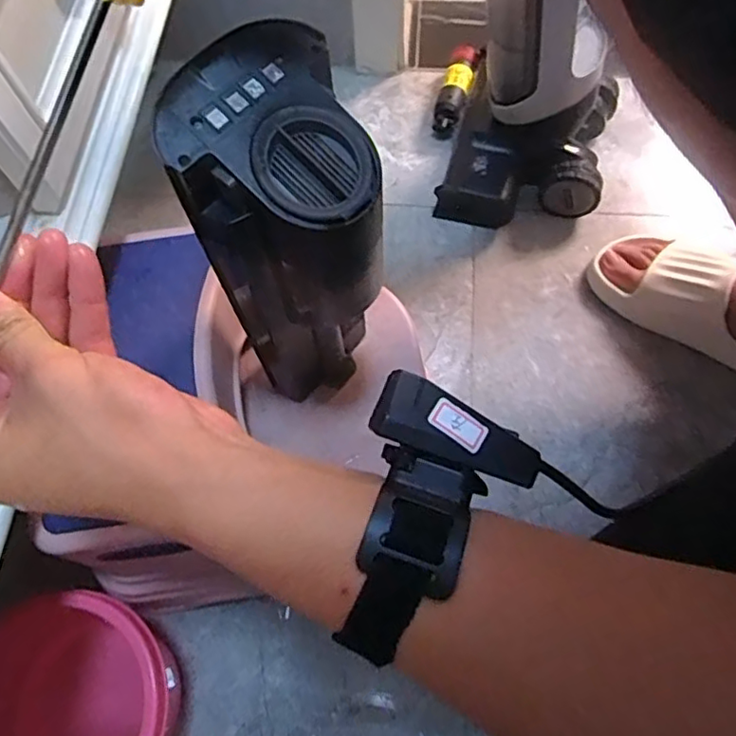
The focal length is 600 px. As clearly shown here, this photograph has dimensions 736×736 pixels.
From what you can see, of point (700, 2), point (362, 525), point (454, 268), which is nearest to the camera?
point (362, 525)

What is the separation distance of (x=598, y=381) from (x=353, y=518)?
55.0 centimetres

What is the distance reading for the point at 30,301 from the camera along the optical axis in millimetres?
262

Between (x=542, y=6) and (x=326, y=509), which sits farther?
(x=542, y=6)

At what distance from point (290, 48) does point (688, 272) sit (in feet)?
1.746

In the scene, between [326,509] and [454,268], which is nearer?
[326,509]

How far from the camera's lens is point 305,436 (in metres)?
0.567

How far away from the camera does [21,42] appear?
1.269 feet

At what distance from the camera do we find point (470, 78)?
82.6cm

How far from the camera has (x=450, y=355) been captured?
2.338 ft

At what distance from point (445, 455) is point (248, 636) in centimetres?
44.5

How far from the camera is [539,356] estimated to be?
705mm

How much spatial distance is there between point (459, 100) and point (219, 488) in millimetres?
747

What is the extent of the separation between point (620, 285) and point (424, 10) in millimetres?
547

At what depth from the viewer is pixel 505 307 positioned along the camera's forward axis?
73.5 cm

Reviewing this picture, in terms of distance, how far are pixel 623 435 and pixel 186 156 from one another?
0.551 m

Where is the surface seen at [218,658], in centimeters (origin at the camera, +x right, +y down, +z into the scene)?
(-14.5, 28.2, 58.1)

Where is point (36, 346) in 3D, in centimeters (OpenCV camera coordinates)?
(-13.1, -0.8, 23.6)

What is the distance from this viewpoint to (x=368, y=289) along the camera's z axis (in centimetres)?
38.0

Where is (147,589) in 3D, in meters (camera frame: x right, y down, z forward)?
(-0.189, 0.190, 0.515)

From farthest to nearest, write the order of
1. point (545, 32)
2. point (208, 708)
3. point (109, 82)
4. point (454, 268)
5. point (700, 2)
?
point (454, 268) > point (545, 32) > point (208, 708) > point (109, 82) > point (700, 2)

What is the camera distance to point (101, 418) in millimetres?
221
